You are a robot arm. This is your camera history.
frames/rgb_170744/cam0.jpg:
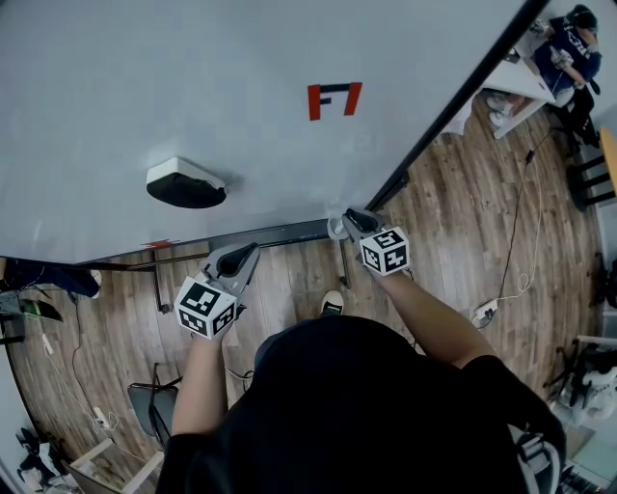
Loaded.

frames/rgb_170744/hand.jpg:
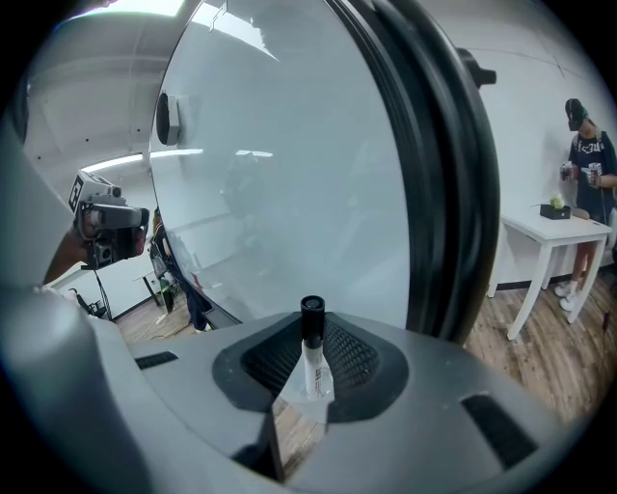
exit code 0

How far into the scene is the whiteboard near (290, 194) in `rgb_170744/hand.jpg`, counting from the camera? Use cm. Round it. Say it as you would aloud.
ten centimetres

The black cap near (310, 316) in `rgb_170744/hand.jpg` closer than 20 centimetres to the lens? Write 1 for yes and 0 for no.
1

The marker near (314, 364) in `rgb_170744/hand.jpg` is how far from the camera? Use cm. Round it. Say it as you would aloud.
eleven centimetres

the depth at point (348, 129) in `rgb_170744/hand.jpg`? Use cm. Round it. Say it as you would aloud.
six centimetres

